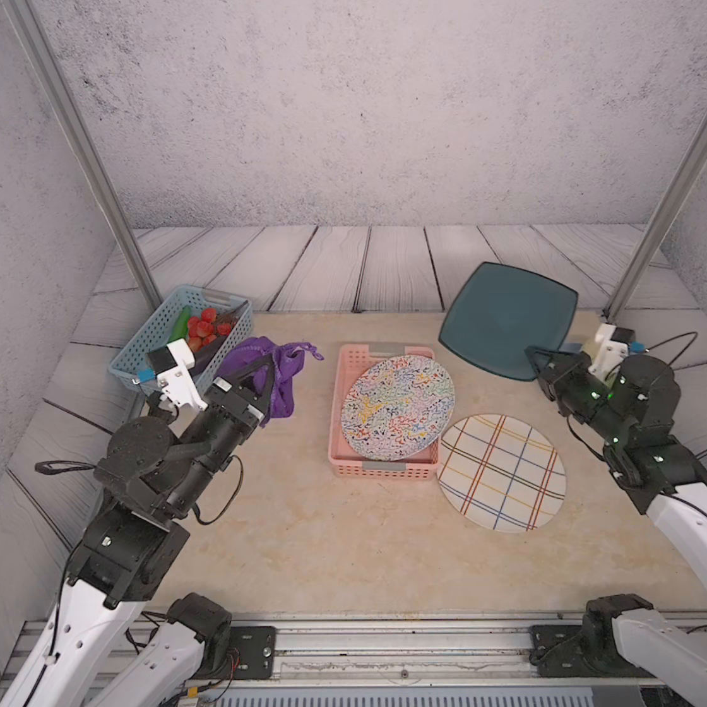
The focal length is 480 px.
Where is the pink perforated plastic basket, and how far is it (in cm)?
(346, 457), 96.9 cm
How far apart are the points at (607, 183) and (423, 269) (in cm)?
43.0
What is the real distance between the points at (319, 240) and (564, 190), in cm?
54.8
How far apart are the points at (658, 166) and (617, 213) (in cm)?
11.9
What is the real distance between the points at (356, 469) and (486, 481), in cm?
25.7
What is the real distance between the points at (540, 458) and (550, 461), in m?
0.020
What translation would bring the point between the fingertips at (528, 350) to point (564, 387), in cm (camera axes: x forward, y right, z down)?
-8.8, 1.9, 5.2
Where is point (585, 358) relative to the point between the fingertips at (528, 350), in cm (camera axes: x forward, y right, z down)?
-10.4, 4.2, 1.1
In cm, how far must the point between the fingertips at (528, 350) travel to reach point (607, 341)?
11.3
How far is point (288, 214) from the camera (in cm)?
106.3
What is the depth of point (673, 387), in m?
0.538
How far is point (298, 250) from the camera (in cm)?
113.6
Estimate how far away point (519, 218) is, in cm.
106.5
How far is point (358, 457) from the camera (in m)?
0.955
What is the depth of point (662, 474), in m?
0.529
